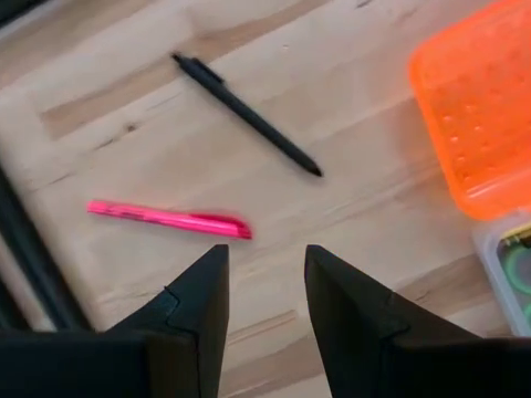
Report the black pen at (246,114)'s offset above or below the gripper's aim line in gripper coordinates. 2.5 centimetres up.
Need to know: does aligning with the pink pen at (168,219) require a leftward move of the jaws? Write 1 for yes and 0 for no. 1
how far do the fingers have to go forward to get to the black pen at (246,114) 18.2 centimetres.
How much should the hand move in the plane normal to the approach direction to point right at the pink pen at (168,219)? 6.8 centimetres left, 5.6 centimetres down.
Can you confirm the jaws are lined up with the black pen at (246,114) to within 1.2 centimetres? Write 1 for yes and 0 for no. 0
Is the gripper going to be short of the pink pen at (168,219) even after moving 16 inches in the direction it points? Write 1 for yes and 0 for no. 0
